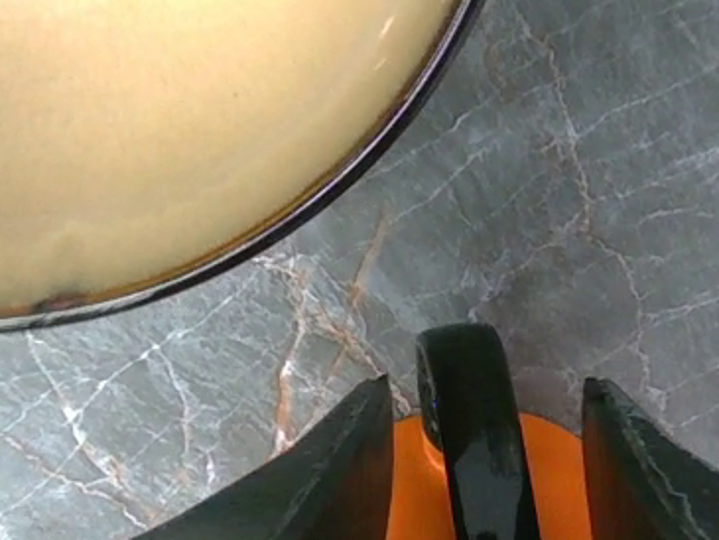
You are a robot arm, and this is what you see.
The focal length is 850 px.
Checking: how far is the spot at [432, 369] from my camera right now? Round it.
Maybe 5 inches.

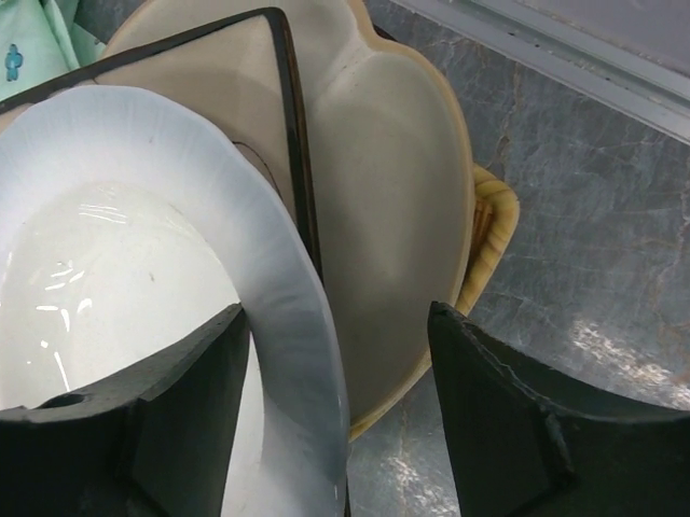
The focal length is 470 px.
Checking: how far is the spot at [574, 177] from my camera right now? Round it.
Maybe 9 inches.

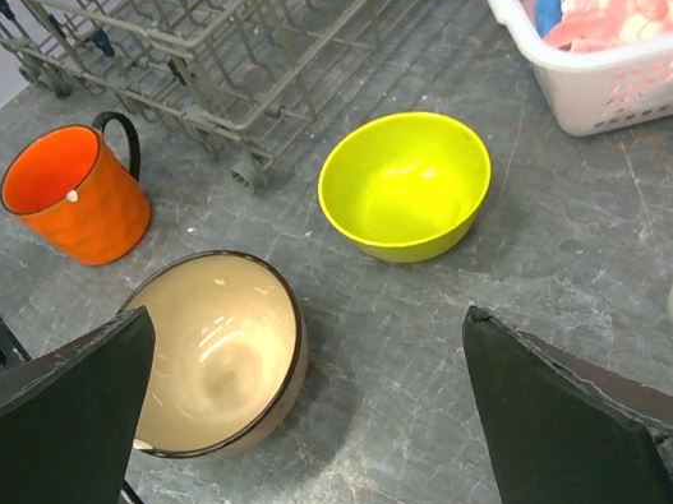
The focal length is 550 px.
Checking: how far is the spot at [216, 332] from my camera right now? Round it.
Maybe 15 inches.

